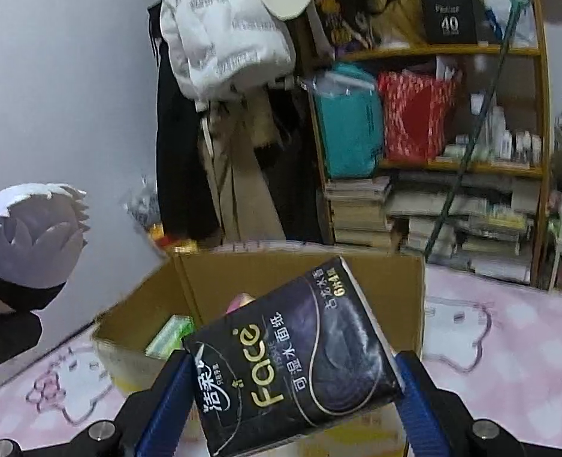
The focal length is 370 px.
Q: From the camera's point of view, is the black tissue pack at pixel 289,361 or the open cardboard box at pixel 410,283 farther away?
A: the open cardboard box
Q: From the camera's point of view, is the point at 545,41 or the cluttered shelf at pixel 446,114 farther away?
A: the cluttered shelf at pixel 446,114
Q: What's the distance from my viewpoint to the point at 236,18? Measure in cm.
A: 79.0 cm
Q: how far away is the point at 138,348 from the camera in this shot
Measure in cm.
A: 31.1 cm
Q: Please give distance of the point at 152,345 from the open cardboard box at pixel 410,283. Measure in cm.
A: 24.1 cm
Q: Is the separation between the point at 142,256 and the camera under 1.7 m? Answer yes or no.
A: yes
